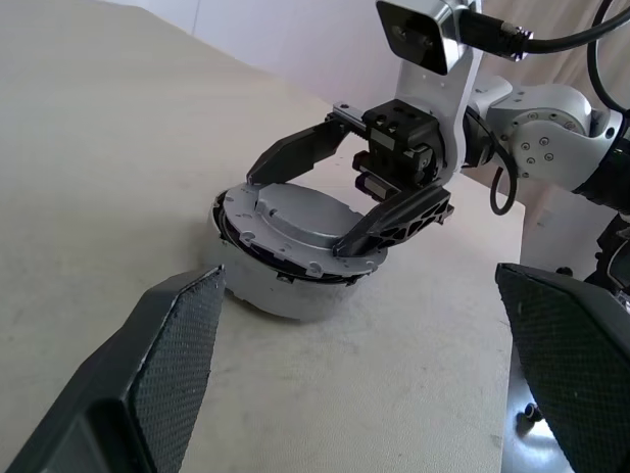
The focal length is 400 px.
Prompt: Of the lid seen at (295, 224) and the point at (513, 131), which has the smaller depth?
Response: The lid seen at (295, 224).

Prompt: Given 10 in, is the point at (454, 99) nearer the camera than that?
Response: Yes

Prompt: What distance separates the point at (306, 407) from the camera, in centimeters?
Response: Looks like 17.0 cm.

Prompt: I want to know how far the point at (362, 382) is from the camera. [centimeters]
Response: I'd estimate 19.3 cm.

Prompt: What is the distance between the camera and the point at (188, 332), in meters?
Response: Depth: 0.078 m.

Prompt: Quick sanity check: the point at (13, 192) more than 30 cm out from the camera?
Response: No

